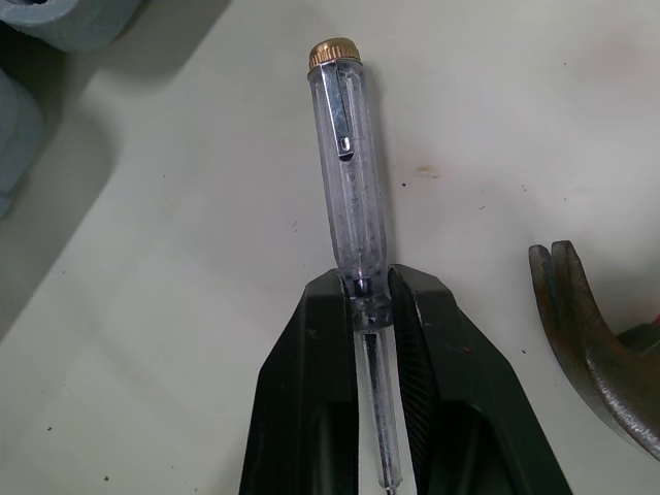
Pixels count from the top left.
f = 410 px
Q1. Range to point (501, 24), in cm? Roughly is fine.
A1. 10 centimetres.

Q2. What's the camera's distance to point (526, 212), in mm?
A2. 101 millimetres.

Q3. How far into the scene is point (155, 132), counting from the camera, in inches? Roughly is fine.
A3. 4 inches.

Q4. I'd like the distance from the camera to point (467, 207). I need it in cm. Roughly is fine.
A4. 10 centimetres.

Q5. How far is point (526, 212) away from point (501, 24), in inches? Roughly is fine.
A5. 2 inches.

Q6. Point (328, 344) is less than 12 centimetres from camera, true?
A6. Yes.

